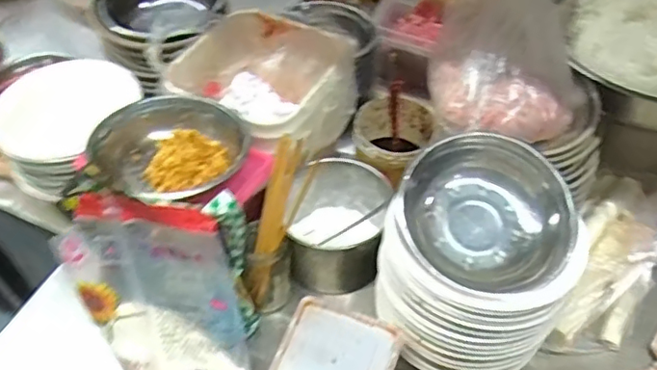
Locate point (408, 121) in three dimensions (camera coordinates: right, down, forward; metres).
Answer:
(0.117, -0.092, 0.844)

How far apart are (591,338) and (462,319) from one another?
9.13 inches

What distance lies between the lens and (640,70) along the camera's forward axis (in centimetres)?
72.7

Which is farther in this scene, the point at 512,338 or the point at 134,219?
the point at 512,338

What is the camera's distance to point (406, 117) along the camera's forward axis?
839mm

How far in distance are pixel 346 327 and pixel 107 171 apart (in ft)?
1.031

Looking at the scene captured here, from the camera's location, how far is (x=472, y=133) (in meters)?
0.624

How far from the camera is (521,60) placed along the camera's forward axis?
2.425 ft

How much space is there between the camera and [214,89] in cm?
77.2

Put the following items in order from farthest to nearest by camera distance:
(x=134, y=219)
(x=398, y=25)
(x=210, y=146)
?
1. (x=398, y=25)
2. (x=210, y=146)
3. (x=134, y=219)

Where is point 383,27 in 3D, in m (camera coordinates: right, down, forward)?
(0.092, -0.262, 0.965)

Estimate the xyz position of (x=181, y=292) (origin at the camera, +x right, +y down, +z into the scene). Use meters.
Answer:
(-0.140, 0.103, 0.553)

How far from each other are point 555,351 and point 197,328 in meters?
0.438

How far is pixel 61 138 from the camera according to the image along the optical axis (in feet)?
2.714

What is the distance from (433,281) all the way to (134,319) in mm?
300

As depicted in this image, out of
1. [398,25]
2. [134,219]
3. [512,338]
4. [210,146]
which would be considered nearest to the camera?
[134,219]

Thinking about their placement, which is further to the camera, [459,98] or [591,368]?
[591,368]

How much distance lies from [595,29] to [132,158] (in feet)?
2.110

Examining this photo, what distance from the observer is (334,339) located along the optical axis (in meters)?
0.601

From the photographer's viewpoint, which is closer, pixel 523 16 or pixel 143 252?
pixel 143 252

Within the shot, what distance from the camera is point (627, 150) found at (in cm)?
78.5

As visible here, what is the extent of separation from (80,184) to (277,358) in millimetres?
259

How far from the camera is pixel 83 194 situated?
0.539 meters
